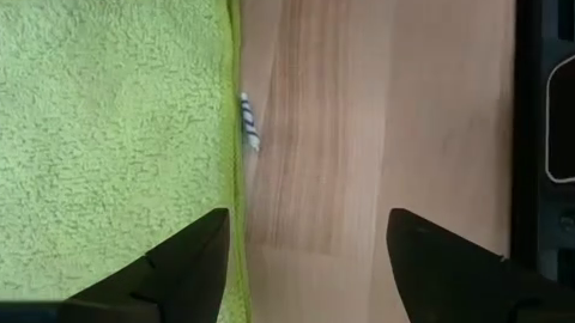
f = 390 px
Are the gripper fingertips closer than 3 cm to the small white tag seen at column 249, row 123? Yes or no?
no
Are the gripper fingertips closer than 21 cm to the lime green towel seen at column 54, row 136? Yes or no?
yes
